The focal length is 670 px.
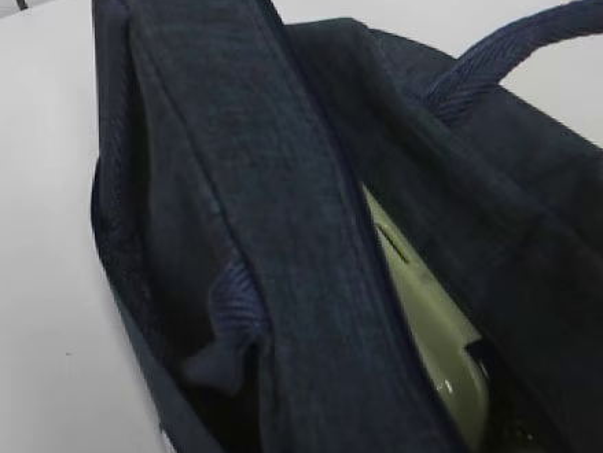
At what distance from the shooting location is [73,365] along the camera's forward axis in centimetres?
32.6

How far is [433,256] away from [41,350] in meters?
0.201

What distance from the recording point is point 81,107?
16.48 inches

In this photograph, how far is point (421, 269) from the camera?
0.232 meters

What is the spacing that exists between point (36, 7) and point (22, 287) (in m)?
0.223

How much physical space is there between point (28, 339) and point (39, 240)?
58 mm

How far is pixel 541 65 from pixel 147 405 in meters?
0.315

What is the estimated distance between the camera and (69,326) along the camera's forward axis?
1.109 ft

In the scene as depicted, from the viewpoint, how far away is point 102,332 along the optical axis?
1.101 ft

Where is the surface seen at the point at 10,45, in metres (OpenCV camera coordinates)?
(-0.192, -0.119, 0.448)

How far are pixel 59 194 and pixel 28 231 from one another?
2.8cm

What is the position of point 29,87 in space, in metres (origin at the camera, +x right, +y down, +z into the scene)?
(-0.172, -0.088, 0.428)

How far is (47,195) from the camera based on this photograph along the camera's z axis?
38.2 cm

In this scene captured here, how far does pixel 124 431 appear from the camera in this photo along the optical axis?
1.013ft

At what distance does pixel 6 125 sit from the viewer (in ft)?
1.347

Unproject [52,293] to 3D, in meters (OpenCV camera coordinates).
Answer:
(-0.128, 0.034, 0.348)

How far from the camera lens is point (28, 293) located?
13.71 inches

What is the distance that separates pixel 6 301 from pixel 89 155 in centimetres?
9.9
